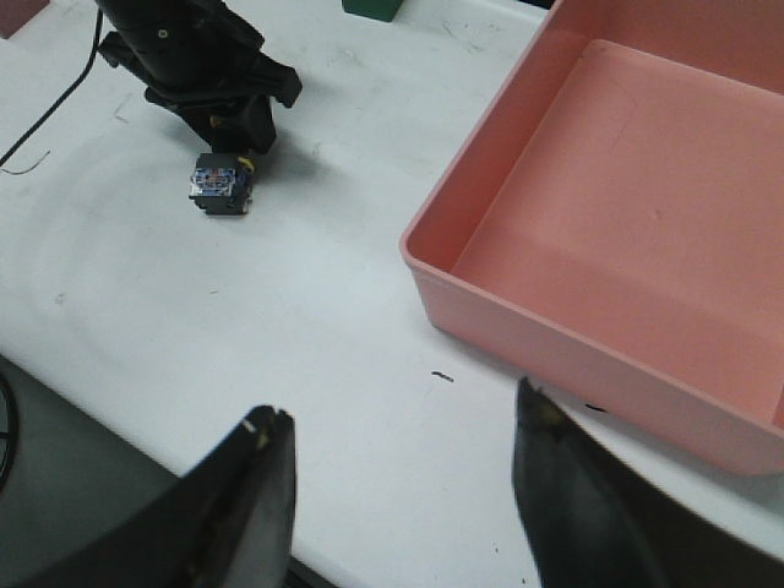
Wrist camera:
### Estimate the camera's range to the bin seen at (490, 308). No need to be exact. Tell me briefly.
Looks like 321 millimeters.

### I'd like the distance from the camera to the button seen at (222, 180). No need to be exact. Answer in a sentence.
It's 454 millimeters away.

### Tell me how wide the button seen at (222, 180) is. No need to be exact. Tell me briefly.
44 millimeters, roughly.

